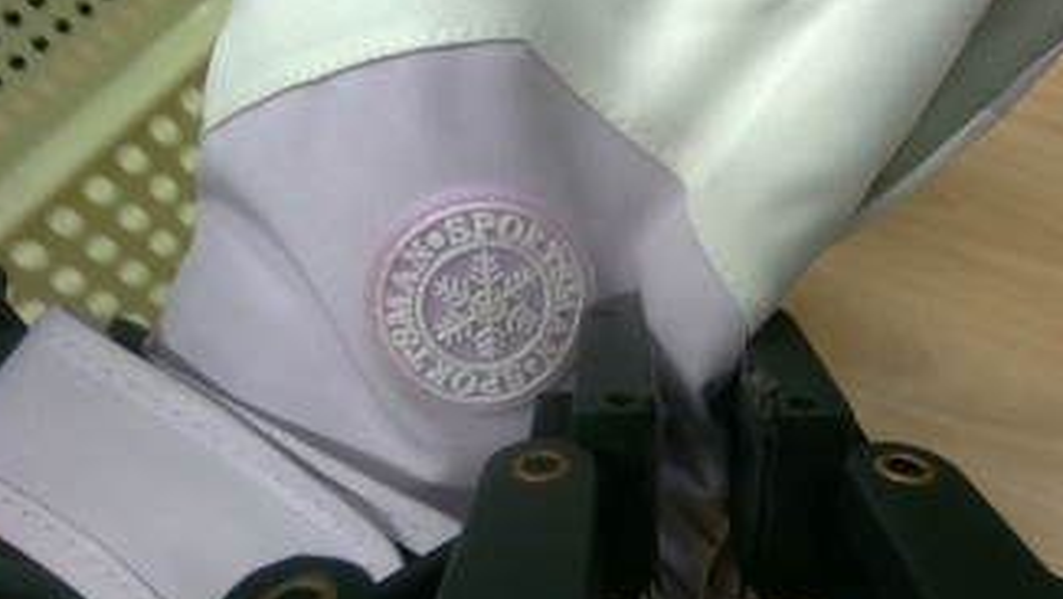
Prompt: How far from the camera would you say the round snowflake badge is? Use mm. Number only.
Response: 90

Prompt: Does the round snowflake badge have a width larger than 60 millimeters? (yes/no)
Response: no

